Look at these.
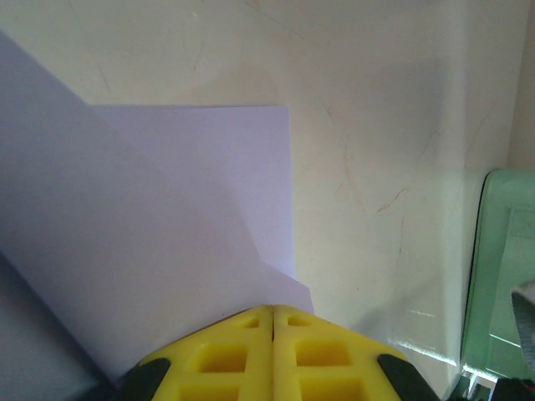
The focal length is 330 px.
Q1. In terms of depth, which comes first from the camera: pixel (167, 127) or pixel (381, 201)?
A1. pixel (167, 127)

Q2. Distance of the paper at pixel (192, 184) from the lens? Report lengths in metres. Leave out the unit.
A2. 0.074

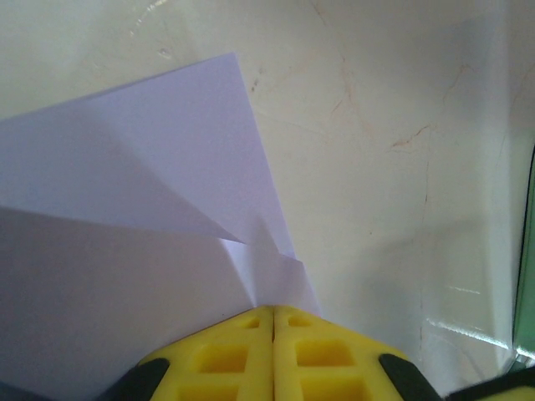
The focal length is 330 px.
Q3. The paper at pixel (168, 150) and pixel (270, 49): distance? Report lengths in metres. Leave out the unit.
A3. 0.040

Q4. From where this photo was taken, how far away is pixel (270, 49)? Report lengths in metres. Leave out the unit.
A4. 0.086

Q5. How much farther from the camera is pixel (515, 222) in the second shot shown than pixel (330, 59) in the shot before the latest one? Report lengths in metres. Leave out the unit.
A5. 0.193

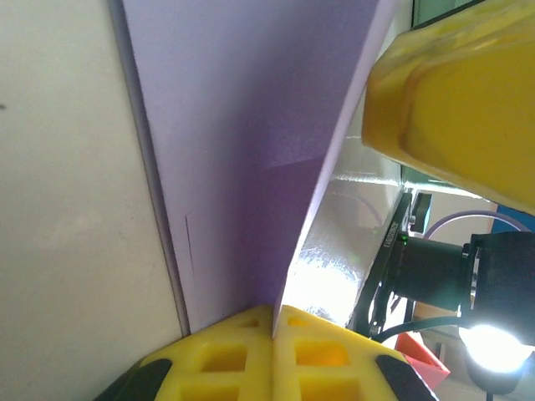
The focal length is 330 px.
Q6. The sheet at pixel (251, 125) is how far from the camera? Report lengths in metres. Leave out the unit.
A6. 0.071

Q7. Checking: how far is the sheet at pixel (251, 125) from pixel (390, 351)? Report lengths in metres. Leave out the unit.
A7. 0.055

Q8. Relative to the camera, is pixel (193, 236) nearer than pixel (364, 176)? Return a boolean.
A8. true

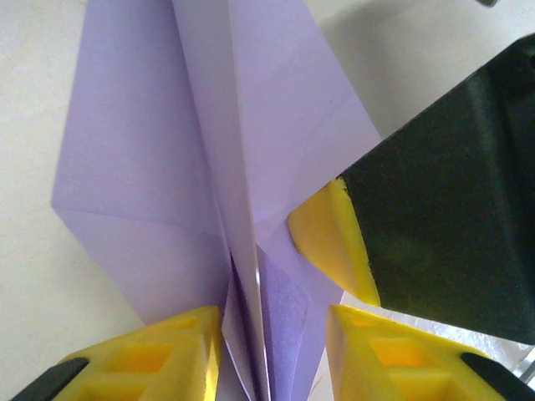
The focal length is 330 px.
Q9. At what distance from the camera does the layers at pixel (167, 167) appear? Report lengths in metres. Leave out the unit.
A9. 0.107

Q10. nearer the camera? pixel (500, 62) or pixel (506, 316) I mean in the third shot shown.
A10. pixel (500, 62)

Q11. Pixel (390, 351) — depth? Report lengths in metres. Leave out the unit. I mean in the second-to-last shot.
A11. 0.066

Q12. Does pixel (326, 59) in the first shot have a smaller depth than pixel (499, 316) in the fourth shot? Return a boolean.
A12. false

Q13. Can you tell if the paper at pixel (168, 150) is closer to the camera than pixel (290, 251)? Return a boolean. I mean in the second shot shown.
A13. true

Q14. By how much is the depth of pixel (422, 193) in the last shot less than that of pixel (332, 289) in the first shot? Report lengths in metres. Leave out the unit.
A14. 0.062

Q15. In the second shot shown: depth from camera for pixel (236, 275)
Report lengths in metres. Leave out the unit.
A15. 0.087

